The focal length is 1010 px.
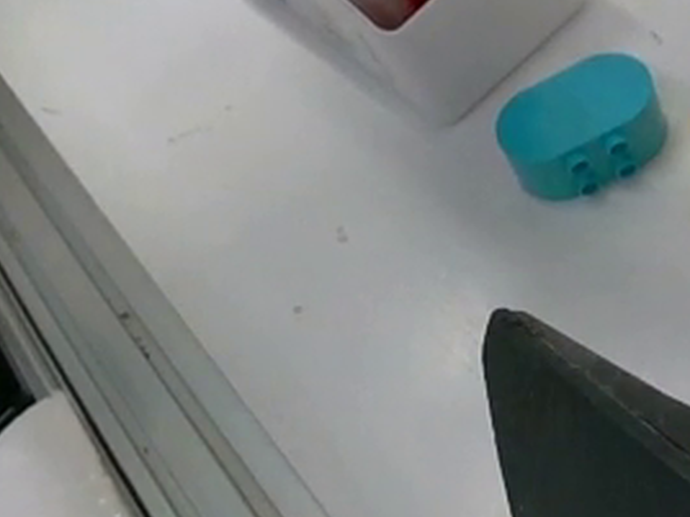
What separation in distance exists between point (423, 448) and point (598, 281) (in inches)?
3.69

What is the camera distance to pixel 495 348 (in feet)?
0.487

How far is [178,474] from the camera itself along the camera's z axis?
45.2cm

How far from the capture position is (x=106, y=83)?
0.599 m

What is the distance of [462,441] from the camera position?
0.398m

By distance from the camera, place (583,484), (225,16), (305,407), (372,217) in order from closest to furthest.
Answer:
(583,484) < (305,407) < (372,217) < (225,16)

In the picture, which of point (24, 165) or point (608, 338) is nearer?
point (608, 338)

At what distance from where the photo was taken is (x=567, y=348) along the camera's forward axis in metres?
0.127

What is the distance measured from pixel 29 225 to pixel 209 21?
0.159 m

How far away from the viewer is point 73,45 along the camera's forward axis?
0.633 m

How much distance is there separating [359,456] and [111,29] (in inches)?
13.44

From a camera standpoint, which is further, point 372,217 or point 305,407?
point 372,217

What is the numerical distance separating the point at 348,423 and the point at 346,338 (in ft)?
0.127

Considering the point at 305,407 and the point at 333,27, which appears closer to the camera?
the point at 305,407

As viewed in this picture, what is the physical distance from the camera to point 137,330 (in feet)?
1.641

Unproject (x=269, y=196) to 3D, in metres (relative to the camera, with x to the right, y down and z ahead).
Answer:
(-0.038, -0.031, 0.499)

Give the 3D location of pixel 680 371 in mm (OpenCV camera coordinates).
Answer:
(118, 40, 376)

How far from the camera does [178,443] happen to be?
459 mm

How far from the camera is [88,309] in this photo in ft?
1.710

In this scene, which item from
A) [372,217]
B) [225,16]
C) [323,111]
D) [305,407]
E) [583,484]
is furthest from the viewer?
[225,16]

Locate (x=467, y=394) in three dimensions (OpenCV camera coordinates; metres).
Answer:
(0.047, 0.053, 0.406)

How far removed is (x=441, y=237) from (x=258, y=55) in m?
0.172

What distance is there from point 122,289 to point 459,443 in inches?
8.09
